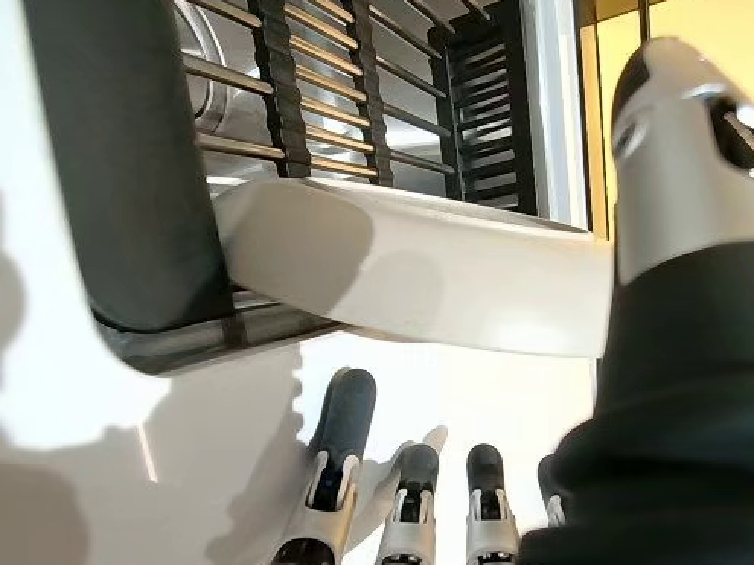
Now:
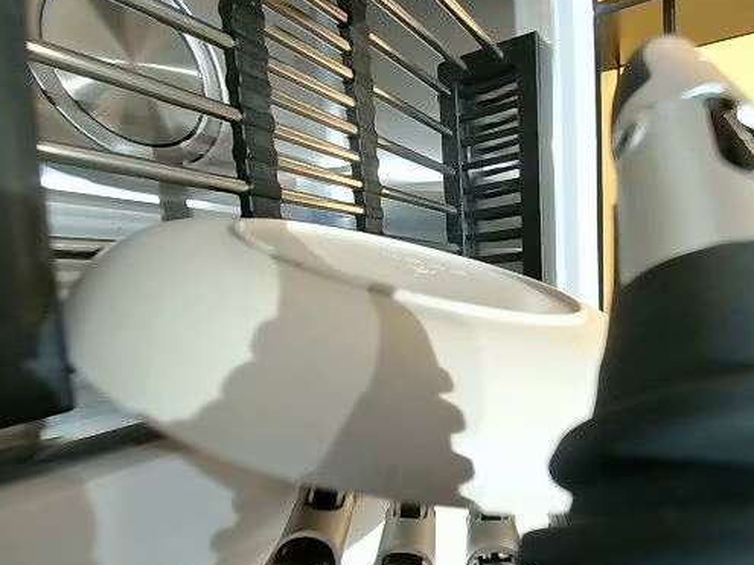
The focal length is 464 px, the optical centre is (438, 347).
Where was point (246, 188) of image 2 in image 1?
[282, 155]
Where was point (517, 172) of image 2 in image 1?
[508, 131]
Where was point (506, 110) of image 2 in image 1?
[495, 71]
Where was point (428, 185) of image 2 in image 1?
[427, 147]
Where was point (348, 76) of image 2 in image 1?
[353, 47]
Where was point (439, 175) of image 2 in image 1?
[436, 137]
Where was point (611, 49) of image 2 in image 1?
[588, 3]
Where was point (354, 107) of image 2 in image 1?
[361, 76]
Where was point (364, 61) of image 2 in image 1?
[367, 32]
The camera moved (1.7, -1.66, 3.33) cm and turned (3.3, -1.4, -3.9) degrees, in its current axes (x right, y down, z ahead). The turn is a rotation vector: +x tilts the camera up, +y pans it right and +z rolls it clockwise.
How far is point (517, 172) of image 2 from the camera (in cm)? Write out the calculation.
In image 1: (508, 131)
Lens distortion: small
Without the rotation = (508, 131) rotated by (-3.3, 1.4, 3.9) degrees = (531, 167)
Parallax in x = 531 - 517 = 14 px
Pixels from centre = 531 - 438 = 93 px
Depth = (focal length * move right - pixels from centre * move ahead) / parallax = (464 * 1.7 - 93 * 3.33) / 14 = (788.8 - 309.69) / 14 = 479.11 / 14 = 34.2 cm
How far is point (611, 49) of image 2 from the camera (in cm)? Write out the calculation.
In image 1: (588, 3)
Lens distortion: small
Without the rotation = (588, 3) rotated by (-3.3, 1.4, 3.9) degrees = (616, 51)
Parallax in x = 616 - 611 = 5 px, too small to triangulate
Depth by eye ≈ 43.0 cm
